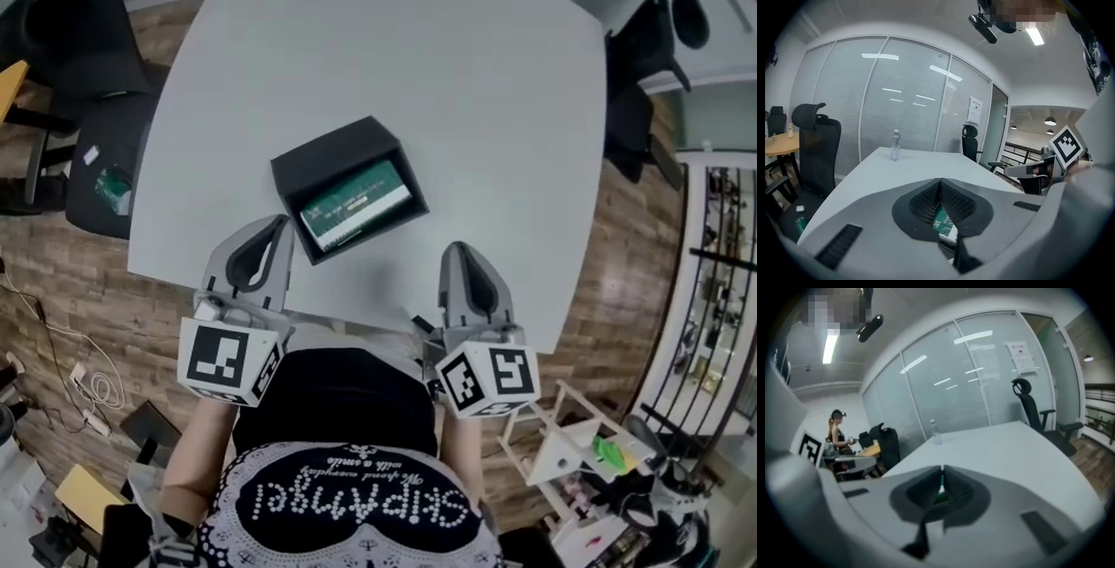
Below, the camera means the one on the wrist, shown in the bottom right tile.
what is distance of the surface at (1010,452) to the camera 33.9 cm
How far apart are the surface at (881,393) and the surface at (997,377) in real space, point to point? 233.4 cm
Going by depth from the camera, is the surface at (997,377) the nearer one relative to the surface at (881,393)? (Y/N) Y
Let me check the distance from the surface at (875,404) to the surface at (1010,452). 272.8 cm
